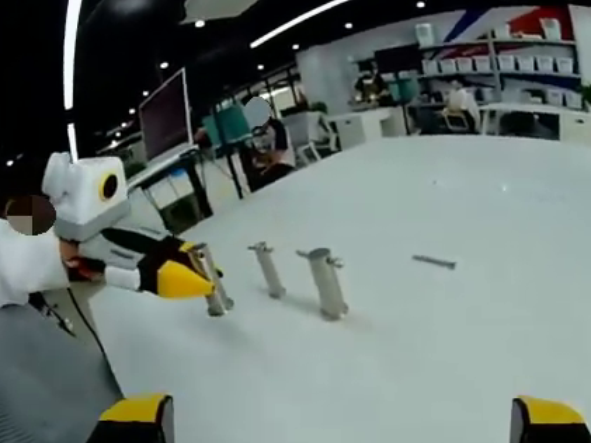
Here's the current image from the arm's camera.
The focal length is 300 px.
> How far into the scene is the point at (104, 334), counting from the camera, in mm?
Approximately 354 mm.
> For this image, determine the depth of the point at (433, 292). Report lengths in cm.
Approximately 24.9 cm.
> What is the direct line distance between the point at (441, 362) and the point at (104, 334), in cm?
Approximately 43.5 cm.
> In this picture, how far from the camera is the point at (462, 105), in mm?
Approximately 3544 mm.
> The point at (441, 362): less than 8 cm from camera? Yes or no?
No.
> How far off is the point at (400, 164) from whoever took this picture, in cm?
Approximately 70.6 cm.
